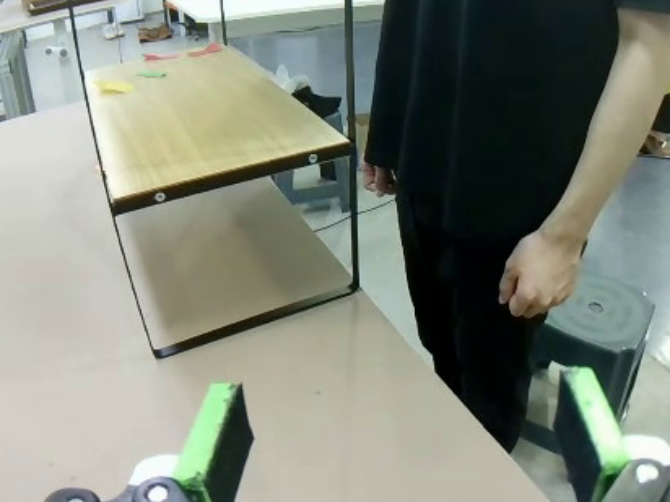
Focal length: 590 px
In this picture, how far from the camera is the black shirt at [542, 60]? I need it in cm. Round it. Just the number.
56
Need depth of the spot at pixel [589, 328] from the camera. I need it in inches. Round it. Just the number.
45
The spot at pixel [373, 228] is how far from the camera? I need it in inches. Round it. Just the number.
88
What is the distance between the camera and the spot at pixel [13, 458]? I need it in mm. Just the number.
410
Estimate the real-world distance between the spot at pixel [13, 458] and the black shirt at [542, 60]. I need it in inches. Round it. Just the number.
25
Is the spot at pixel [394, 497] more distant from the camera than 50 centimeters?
no
